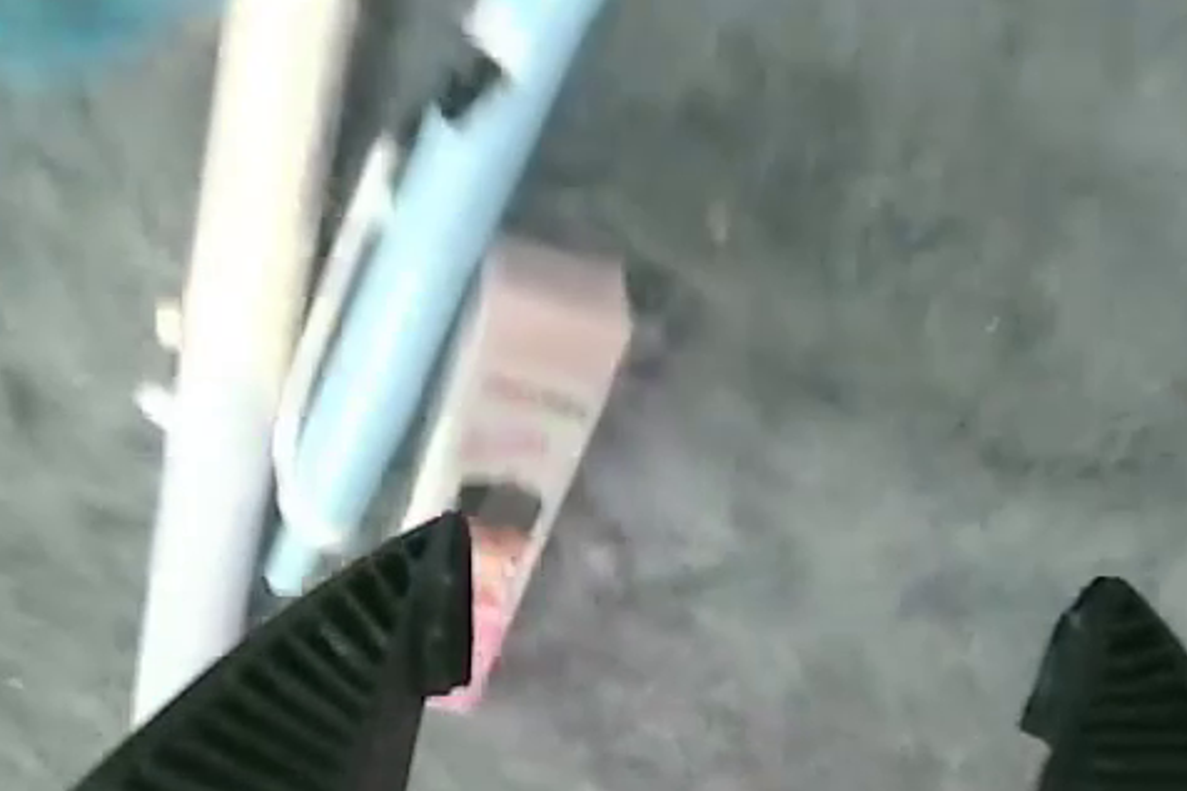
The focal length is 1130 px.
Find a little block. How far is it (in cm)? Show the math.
Location: (527, 400)
Endpoints: (427, 446), (564, 498)
Apparent span = √((564 − 427)² + (498 − 446)²) = 147 px
Actual span ≈ 1.7 cm
Distance from the camera = focal length × actual span ÷ apparent span = 1130 × 1.7 ÷ 147 = 13.1 cm
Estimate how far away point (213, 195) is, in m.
0.122
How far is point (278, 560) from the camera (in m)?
0.144
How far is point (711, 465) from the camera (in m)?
0.142
